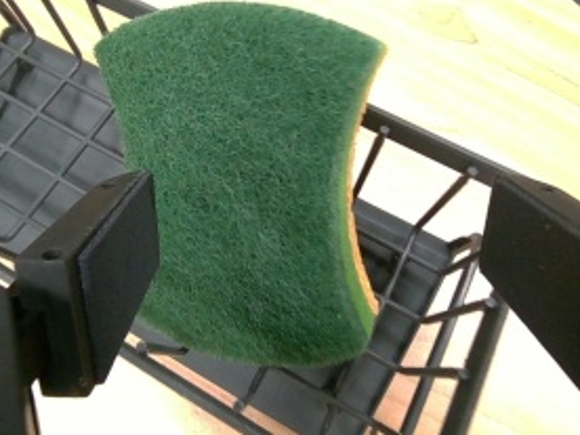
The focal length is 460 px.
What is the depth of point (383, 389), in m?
0.177
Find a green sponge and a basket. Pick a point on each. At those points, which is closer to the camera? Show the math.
Green sponge: pixel (238, 76), depth ≈ 11.3 cm
Basket: pixel (3, 148), depth ≈ 18.7 cm
Comparison: 11.3 < 18.7
Answer: green sponge
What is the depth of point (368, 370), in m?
0.179
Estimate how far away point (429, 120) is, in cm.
24.9
